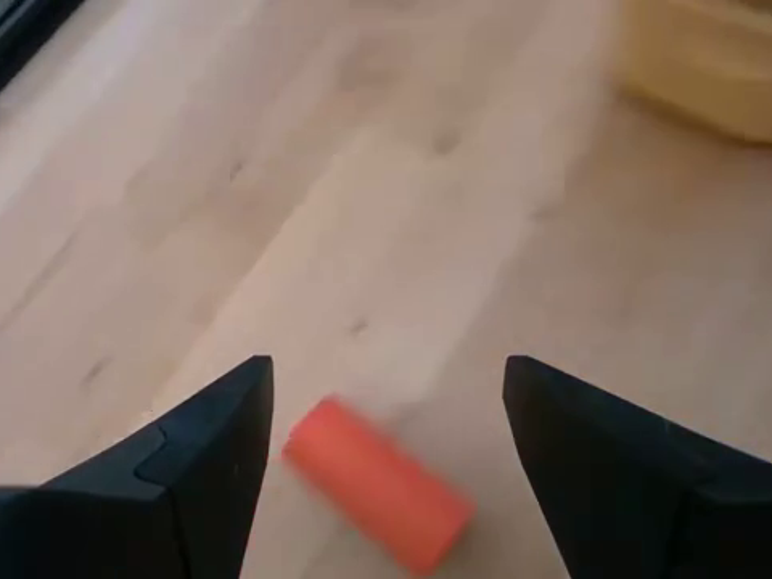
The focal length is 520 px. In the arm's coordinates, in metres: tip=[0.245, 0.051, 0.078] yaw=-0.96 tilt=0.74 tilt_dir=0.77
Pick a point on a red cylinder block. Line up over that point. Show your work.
Red cylinder block: pixel (377, 484)
Where the gripper would land: (400, 435)
Error right in the image ≈ -0.006 m
Error up in the image ≈ -0.018 m
Image right, in the arm's axes = (cos(yaw), sin(yaw)) = (cos(-0.96), sin(-0.96)) = (0.574, -0.819)
Image up, in the arm's axes = (-sin(yaw), cos(yaw)) = (0.819, 0.574)
Move = error right × image right + error up × image up = -0.006 × (0.574, -0.819) + (-0.018) × (0.819, 0.574) = (-0.018, -0.005) m
Goal = tip + move = (0.245, 0.051) + (-0.018, -0.005) = (0.227, 0.046) m
Length of the move = √((-0.018)² + (-0.005)²) = 0.019 m
Lined up to begin with (within 0.02 m)? 0.019 < 0.02, so yes
